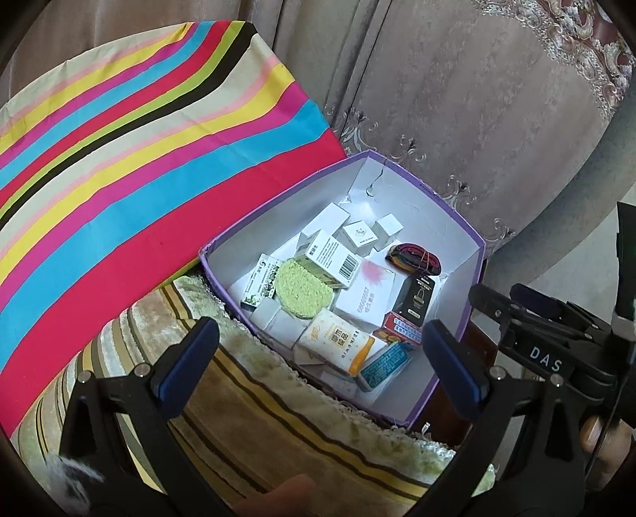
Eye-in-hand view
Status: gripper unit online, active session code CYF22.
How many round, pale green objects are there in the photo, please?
There is one round, pale green object.

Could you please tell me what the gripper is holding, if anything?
Nothing; it's empty.

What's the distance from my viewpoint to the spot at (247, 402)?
0.103 m.

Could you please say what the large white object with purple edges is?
It is an open box or bin with various small items inside.

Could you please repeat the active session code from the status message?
CYF22

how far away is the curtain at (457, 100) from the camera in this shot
0.644 m.

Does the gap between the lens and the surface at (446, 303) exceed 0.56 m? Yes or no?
No.

